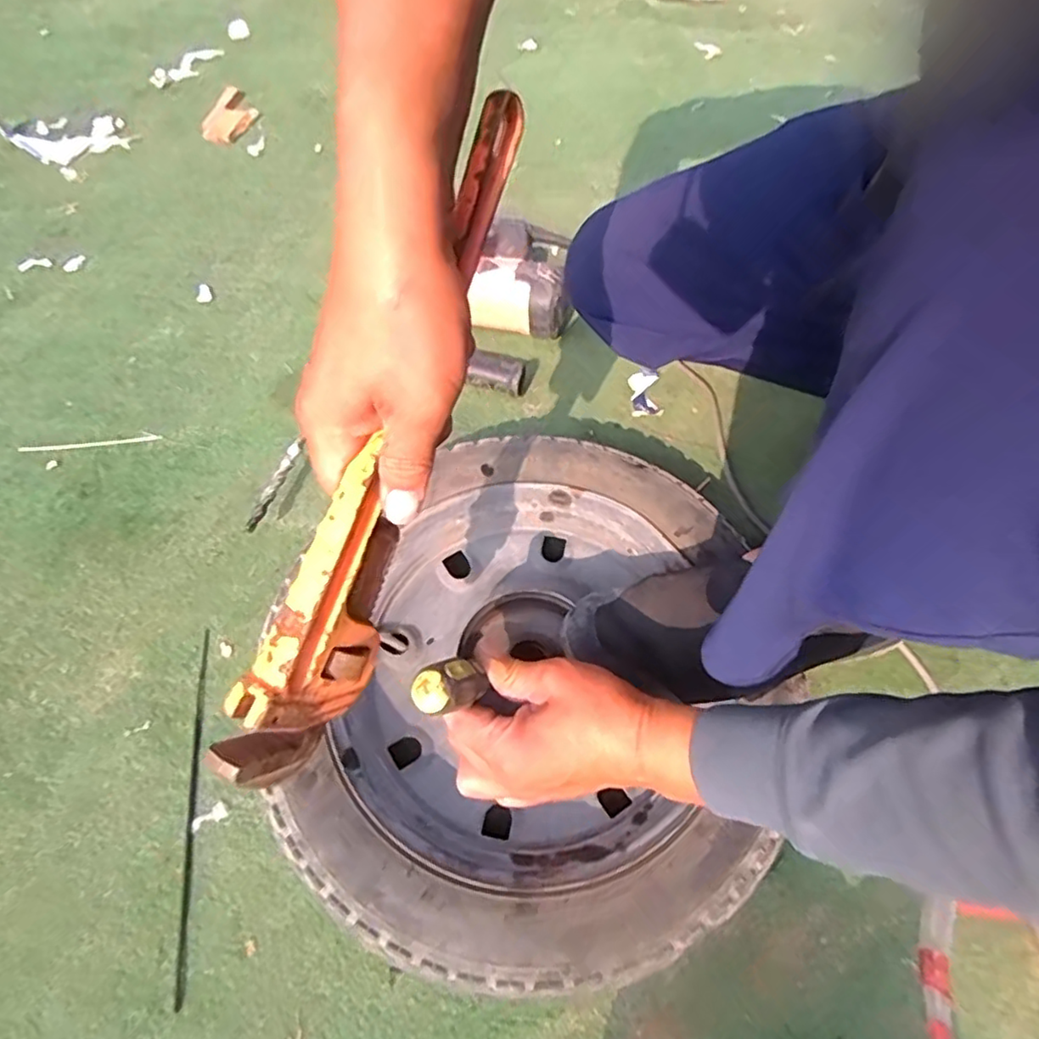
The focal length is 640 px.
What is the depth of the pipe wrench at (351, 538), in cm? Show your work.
Edge pixels: (522, 105), (228, 784)
Physical span across the line of sight ≈ 38.5 cm
Apparent span = √((522 - 228)² + (784 - 105)²) = 740 px
Distance from the camera = focal length · physical span / apparent span = 640 · 38.5 / 740 = 33.3 cm
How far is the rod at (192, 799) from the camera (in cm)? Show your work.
Edge pixels: (204, 630), (177, 1013)
Physical span across the line of sight ≈ 32.2 cm
Apparent span = √((204 - 177)² + (1013 - 630)²) = 384 px
Distance from the camera = focal length · physical span / apparent span = 640 · 32.2 / 384 = 53.7 cm
